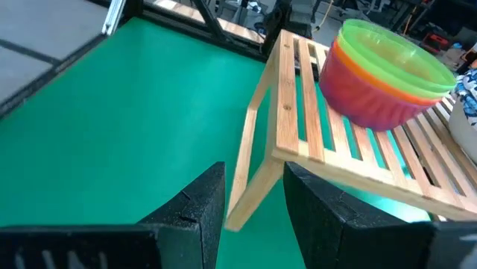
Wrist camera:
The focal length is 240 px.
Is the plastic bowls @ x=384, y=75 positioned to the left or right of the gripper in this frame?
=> Right
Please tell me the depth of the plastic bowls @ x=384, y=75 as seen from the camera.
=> About 20.8 cm
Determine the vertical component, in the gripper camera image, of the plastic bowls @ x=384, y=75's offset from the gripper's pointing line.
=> Up by 3.0 cm
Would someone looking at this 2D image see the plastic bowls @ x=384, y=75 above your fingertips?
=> Yes
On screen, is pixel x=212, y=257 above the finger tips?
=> No
